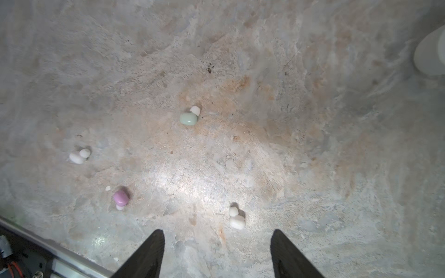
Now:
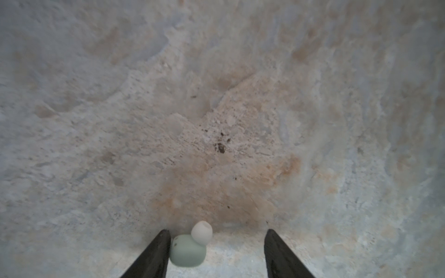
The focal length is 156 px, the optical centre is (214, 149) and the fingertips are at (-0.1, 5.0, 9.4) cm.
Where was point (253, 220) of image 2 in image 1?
[225, 111]
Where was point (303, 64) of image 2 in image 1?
[249, 28]
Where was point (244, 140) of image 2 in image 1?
[220, 66]
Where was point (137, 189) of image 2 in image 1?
[172, 89]
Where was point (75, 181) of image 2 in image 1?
[149, 84]
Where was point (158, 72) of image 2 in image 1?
[185, 36]
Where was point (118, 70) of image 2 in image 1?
[170, 36]
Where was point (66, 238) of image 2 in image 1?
[142, 111]
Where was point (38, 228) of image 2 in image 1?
[133, 104]
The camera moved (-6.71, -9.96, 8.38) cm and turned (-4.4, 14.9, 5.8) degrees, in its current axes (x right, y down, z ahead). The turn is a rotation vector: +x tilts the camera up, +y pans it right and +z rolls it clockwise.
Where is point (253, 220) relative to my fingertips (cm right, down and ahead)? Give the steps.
In image 1: (225, 111)
Lens distortion: small, but non-square pixels can throw off triangulation
Estimated depth ~ 10.1 cm
Right of the camera ~ 2.5 cm
Down from the camera ~ 4.2 cm
Offset = (right, down, depth) - fingertips = (2.5, 4.2, 10.1) - (-0.1, 5.0, 9.4) = (2.6, -0.8, 0.7) cm
Between the fingers? maybe
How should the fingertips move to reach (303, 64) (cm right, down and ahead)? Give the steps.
In image 1: (249, 28)
Lens distortion: small
Corrected for the turn = (249, 28) rotated by (4.4, -14.9, -5.8) degrees = (195, 9)
Parallax in x = 195 - 303 = -108 px
Pixels from centre = 195 - 214 = -19 px
Depth = (focal length * move right - pixels from centre * move ahead) / parallax = (156 * (-6.71) - (-19) * 8.38) / (-108) = (-1046.76 - (-159.22)) / (-108) = -887.54 / (-108) = 8.2 cm
Right of the camera ~ 4.7 cm
Down from the camera ~ -4.3 cm
Offset = (right, down, depth) - fingertips = (4.7, -4.3, 8.2) - (-0.1, 5.0, 9.4) = (4.8, -9.3, -1.2) cm
Between the fingers? no
